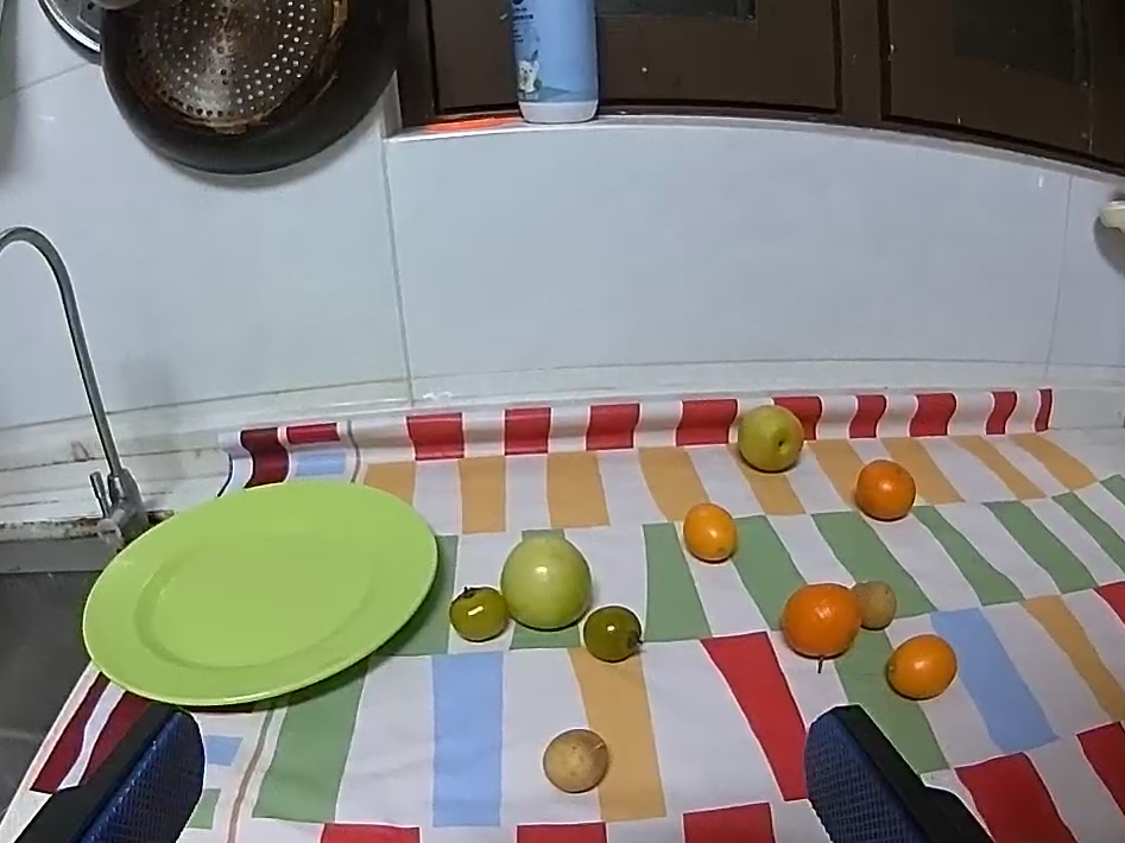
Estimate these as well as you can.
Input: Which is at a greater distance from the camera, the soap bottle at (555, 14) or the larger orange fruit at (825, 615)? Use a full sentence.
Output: Comparing the soap bottle at (555, 14) with the larger orange fruit at (825, 615), the object at greater depth is the soap bottle.
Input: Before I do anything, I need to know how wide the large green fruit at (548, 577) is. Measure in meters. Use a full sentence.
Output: The span of the large green fruit at (548, 577) from edge to edge is 0.047 m.
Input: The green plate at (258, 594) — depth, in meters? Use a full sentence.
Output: The distance between the lens and the green plate at (258, 594) is 0.423 m.
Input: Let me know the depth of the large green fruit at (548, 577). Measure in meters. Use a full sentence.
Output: Looking through the camera, the large green fruit at (548, 577) is about 0.372 m away.
